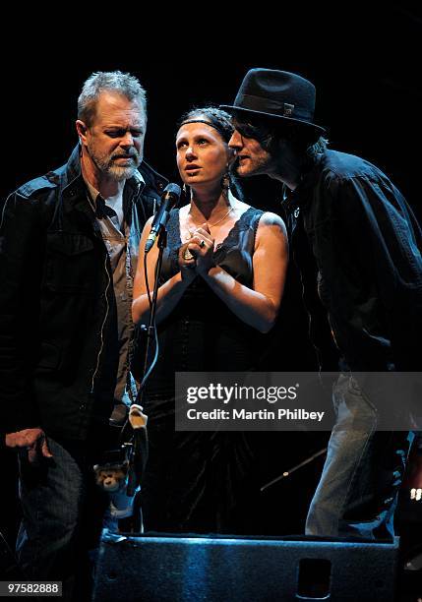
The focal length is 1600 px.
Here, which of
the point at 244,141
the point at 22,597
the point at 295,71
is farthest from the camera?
the point at 295,71

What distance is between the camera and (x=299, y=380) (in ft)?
20.9

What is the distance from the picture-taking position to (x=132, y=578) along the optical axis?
153 inches

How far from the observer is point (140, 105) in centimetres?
606

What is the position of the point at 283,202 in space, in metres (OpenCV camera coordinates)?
(0.25, -0.33, 5.39)

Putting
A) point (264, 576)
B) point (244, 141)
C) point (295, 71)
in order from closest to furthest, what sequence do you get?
point (264, 576), point (244, 141), point (295, 71)

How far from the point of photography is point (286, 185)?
5.43 m

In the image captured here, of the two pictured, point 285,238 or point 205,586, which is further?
point 285,238

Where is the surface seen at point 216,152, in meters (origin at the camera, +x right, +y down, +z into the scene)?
(0.02, -0.54, 5.86)

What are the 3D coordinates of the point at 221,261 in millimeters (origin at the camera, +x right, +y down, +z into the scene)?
(38, -142, 5687)

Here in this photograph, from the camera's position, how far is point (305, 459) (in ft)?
22.5

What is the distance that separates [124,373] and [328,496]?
1.33 metres

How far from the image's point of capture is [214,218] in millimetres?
5973

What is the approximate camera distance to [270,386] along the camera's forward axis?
19.8ft

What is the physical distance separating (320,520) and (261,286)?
1124 millimetres

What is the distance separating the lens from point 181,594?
3.90 metres

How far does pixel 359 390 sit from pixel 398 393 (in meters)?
0.16

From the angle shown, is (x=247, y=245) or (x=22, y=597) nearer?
(x=22, y=597)

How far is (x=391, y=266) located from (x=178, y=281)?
3.39 feet

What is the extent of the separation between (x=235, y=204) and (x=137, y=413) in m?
1.82

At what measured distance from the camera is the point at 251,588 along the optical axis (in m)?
3.88

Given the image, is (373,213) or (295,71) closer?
(373,213)

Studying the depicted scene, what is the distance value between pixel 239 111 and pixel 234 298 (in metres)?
0.65
